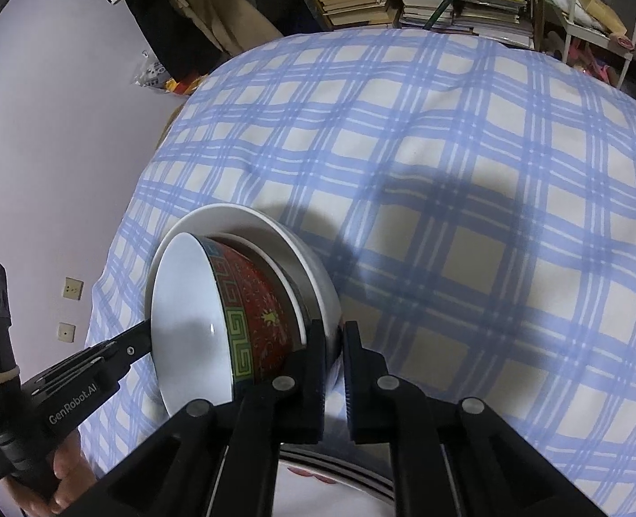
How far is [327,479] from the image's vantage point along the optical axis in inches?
4.59

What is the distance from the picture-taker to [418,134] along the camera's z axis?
158 mm

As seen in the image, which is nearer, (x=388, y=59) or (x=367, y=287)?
(x=367, y=287)

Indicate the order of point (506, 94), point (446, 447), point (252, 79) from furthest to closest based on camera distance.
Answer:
point (252, 79), point (506, 94), point (446, 447)

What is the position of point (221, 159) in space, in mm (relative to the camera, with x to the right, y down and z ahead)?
(-91, -92, 237)

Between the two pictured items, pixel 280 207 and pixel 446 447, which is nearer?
pixel 446 447

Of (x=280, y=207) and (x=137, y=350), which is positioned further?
(x=280, y=207)

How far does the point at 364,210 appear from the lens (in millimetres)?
159

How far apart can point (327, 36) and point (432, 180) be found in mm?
244

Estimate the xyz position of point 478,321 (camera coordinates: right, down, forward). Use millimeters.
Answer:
(82, 32, 121)

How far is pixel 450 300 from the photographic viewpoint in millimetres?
129

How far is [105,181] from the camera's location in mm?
795

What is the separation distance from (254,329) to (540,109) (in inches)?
8.96

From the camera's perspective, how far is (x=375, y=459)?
0.126 metres

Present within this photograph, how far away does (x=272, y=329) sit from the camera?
10.6 cm

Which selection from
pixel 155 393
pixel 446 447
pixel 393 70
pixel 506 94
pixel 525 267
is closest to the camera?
pixel 446 447

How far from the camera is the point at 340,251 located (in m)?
0.159

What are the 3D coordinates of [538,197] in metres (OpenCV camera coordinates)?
(0.129, -0.036, 0.121)

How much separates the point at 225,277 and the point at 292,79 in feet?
0.745

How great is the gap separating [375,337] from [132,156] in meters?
1.137

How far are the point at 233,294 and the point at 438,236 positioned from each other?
0.106 m

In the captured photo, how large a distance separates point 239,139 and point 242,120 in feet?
0.091

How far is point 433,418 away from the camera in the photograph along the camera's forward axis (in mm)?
60
